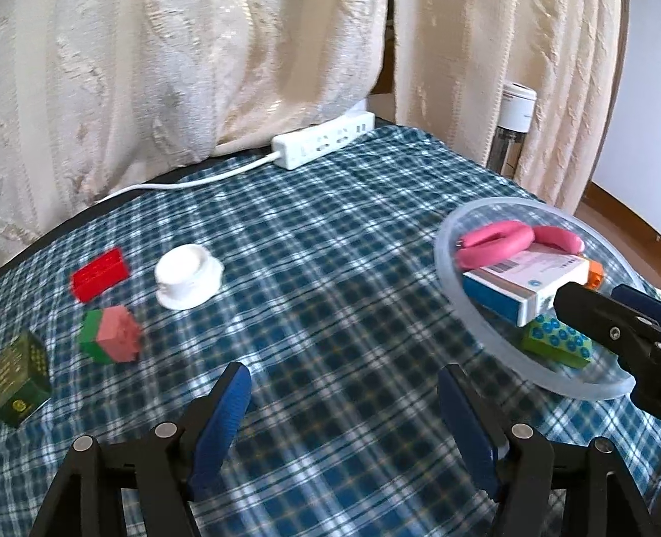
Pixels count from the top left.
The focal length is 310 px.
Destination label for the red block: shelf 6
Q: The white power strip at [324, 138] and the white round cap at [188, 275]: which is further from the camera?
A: The white power strip
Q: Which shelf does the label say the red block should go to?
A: Shelf 6
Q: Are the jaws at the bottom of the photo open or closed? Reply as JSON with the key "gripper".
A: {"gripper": "open"}
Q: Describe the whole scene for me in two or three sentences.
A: A table covered with a plaid cloth has a few small blocks and other items on its left side, and a round clear container holding several things on its right. A power strip lies near the back edge, with patterned curtains behind it. Dark robot parts reach into view from the bottom and the right.
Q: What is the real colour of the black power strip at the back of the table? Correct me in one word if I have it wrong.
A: White
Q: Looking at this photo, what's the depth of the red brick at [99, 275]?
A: Approx. 24.2 centimeters
